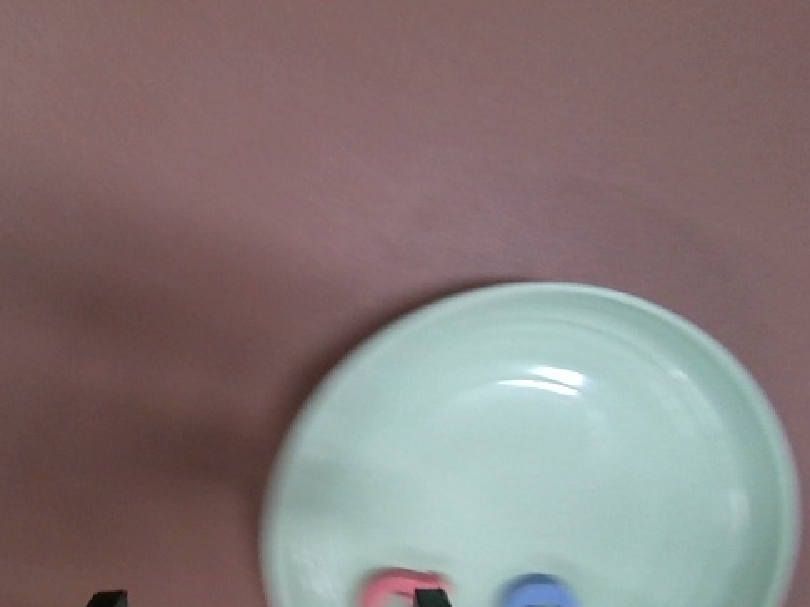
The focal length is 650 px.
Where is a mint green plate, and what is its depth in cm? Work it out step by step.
Position in the image: (559, 429)
Endpoints: (263, 536), (794, 478)
Span in the image = sqrt((794 - 263)^2 + (536 - 478)^2) = 534 px
True span ≈ 19.9 cm
Depth = focal length * true span / span in the image = 650 * 19.9 / 534 = 24.2 cm
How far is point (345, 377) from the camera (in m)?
0.233
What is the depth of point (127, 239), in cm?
24.5
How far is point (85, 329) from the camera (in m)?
0.251
